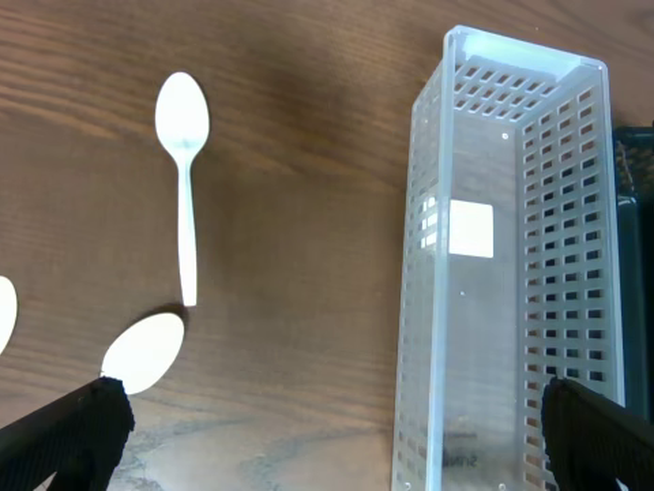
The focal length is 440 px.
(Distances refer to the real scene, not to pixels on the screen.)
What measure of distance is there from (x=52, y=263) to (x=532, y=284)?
0.359m

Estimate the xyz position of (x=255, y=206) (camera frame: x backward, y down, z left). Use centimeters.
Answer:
(-33.5, -2.9, 5.4)

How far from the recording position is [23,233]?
296mm

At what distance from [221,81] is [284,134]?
64 mm

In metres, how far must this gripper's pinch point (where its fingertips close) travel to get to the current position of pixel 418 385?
0.198

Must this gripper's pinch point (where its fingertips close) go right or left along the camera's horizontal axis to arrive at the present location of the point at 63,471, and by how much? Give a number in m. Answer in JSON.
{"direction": "left", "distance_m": 0.049}

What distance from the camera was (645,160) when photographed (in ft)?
1.140

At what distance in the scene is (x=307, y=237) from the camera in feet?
1.115

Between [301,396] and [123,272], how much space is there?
15.2 centimetres

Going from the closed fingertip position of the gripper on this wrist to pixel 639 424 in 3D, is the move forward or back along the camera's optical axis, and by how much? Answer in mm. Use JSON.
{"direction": "back", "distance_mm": 25}

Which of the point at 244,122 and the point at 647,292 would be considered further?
the point at 647,292

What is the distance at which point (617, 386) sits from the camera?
0.271 metres

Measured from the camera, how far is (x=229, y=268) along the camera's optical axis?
0.323m

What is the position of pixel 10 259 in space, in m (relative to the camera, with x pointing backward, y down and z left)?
(-0.292, 0.009, 0.210)

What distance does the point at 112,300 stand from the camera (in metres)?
0.302

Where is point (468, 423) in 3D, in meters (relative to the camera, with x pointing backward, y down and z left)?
(-0.340, 0.137, -0.109)

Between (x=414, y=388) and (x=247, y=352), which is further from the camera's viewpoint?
(x=247, y=352)

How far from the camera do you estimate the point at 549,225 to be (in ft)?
1.140

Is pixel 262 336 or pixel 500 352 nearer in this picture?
pixel 262 336

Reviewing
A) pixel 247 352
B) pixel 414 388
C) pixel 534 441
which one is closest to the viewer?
pixel 414 388

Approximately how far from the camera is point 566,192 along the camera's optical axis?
1.104 feet

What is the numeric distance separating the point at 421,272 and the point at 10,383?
0.900 ft

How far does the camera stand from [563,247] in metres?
0.329

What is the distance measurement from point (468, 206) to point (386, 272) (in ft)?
0.303

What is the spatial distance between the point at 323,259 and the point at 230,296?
2.92 inches

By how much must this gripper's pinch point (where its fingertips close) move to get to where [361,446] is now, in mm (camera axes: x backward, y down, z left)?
(-225, 112, -25)

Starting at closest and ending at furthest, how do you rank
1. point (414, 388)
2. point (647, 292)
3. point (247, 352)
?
1. point (414, 388)
2. point (247, 352)
3. point (647, 292)
